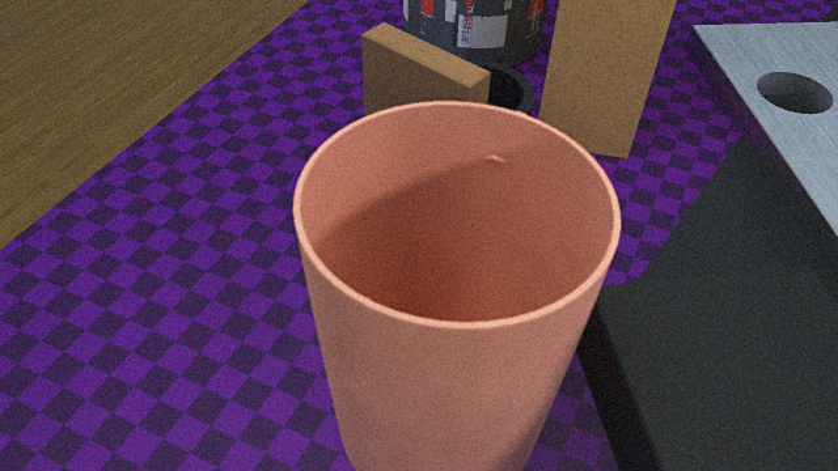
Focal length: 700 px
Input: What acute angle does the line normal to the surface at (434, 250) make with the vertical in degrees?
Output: 87
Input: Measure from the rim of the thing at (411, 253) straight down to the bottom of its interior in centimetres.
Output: 9.2
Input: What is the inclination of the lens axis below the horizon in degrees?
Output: 46
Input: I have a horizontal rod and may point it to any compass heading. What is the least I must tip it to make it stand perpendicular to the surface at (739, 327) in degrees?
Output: 90
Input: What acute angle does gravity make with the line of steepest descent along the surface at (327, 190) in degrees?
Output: 2
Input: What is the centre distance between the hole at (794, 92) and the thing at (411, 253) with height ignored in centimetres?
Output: 23.5
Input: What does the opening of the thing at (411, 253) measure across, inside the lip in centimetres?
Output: 6.9
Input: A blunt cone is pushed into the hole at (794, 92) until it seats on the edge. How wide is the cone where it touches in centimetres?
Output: 3.4
